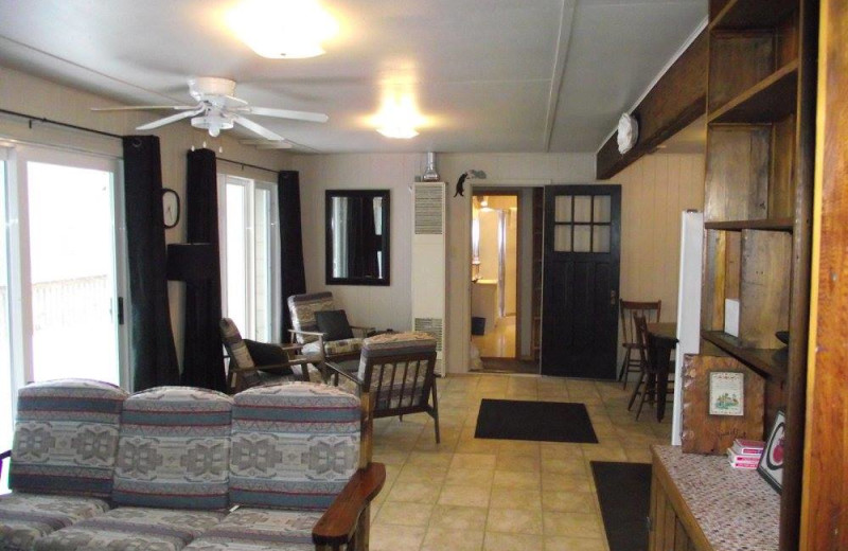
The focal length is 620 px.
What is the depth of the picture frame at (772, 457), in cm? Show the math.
Endpoints: (780, 410), (776, 492)
True size ≈ 23.6 cm
Size in the image = √((780 − 776)² + (492 − 410)²) = 82 px
Distance from the camera = focal length × true size ÷ size in the image = 620 × 23.6 ÷ 82 = 178.4 cm
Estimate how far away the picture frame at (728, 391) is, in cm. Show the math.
Endpoints: (726, 371), (726, 416)
True size ≈ 14.4 cm
Size in the image = 416 − 371 = 45 px
Distance from the camera = focal length × true size ÷ size in the image = 620 × 14.4 ÷ 45 = 198.4 cm
